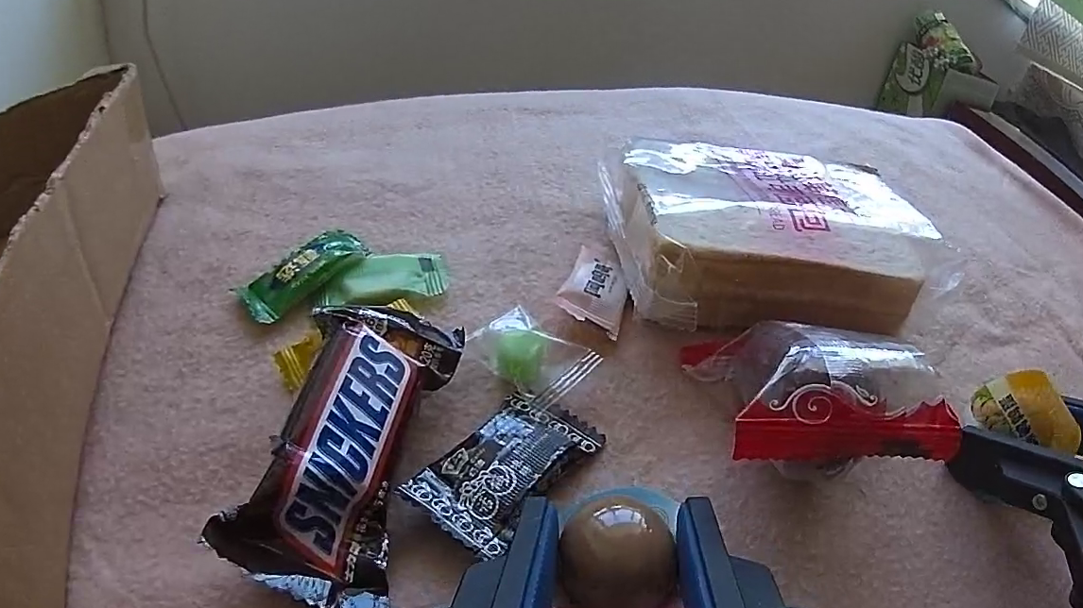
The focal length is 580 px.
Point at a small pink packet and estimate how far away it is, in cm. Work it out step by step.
Pixel: (596, 289)
Opposite edges: (569, 272), (627, 303)
Apparent size = √((627 - 569)² + (303 - 272)²) = 66 px
True size ≈ 2.1 cm
Distance = focal length × true size / apparent size = 580 × 2.1 / 66 = 18.5 cm
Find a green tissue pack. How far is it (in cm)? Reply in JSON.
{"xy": [927, 65], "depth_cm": 77.6}
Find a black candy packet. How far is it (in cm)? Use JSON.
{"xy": [504, 473], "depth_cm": 12.9}
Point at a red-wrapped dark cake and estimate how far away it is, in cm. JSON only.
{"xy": [837, 400], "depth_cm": 11.7}
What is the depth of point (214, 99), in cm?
51.1
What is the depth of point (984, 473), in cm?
14.8
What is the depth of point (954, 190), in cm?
31.9
